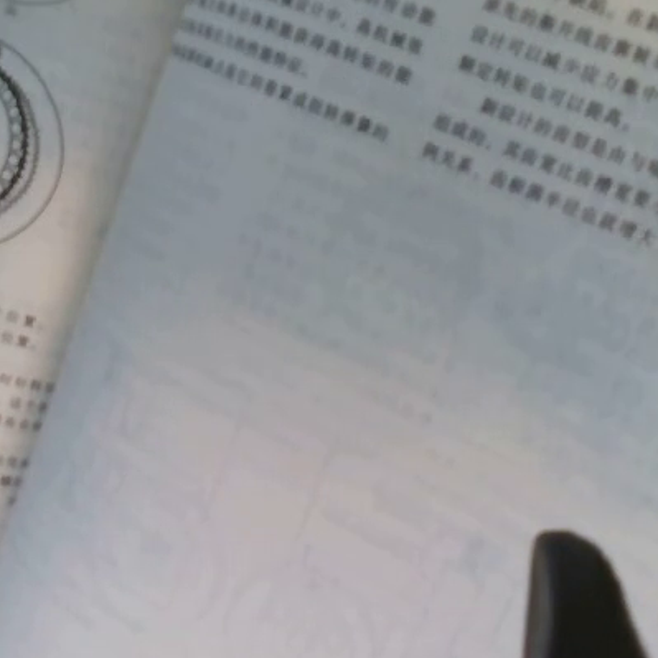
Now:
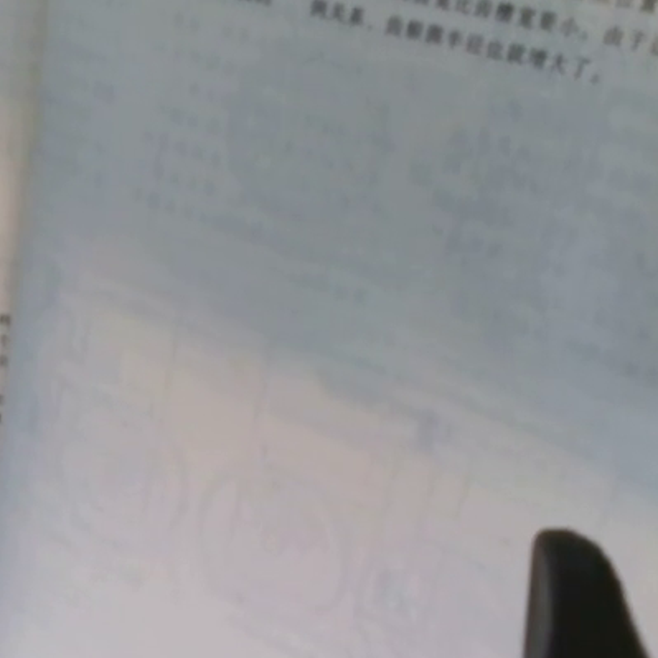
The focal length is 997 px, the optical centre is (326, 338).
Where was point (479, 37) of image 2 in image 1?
[576, 202]
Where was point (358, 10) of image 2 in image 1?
[467, 160]
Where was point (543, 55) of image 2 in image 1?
[633, 227]
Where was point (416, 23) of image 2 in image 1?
[519, 180]
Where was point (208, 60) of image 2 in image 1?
[312, 179]
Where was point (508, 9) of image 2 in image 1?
[607, 182]
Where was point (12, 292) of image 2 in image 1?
[53, 360]
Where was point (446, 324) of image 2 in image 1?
[507, 453]
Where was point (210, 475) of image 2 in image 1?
[243, 566]
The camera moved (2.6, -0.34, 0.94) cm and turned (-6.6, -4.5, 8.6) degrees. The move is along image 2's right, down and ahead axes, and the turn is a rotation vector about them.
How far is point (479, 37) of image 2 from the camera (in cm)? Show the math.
Match in image 1: (576, 202)
Lens distortion: small
With the camera's turn undone = (576, 202) rotated by (6.6, 4.5, -8.6) degrees = (635, 34)
Shift in x = 635 - 479 = 156 px
Pixels from centre = 635 - 326 = 309 px
Depth = (focal length · move right - pixels from centre · move ahead) / shift = (997 · 2.6 - 309 · 0.94) / 156 = (2592.2 - 290.46) / 156 = 2301.74 / 156 = 14.8 cm
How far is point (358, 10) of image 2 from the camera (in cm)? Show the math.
Match in image 1: (467, 160)
Lens distortion: small
With the camera's turn undone = (467, 160) rotated by (6.6, 4.5, -8.6) degrees = (515, 9)
Shift in x = 515 - 358 = 157 px
Pixels from centre = 515 - 326 = 189 px
Depth = (focal length · move right - pixels from centre · move ahead) / shift = (997 · 2.6 - 189 · 0.94) / 157 = (2592.2 - 177.66) / 157 = 2414.54 / 157 = 15.4 cm
